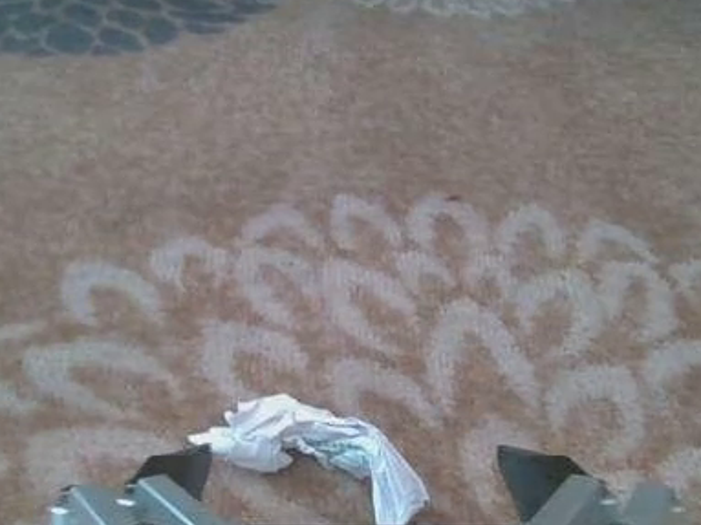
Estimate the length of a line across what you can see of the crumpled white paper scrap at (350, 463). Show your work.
Physical size ≈ 7.3 cm
Edges: (226, 413), (429, 496)
Apparent size = √((429 - 226)² + (496 - 413)²) = 219 px
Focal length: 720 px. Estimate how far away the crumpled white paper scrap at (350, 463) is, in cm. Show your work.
Depth = focal length × physical size / apparent size = 720 × 7.3 / 219 = 24.0 cm
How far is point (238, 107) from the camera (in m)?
0.450
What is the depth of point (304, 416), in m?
0.244
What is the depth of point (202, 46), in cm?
52.0
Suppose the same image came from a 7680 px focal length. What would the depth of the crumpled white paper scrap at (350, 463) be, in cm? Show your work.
Depth = focal length × physical size / apparent size = 7680 × 7.3 / 219 = 256.0 cm
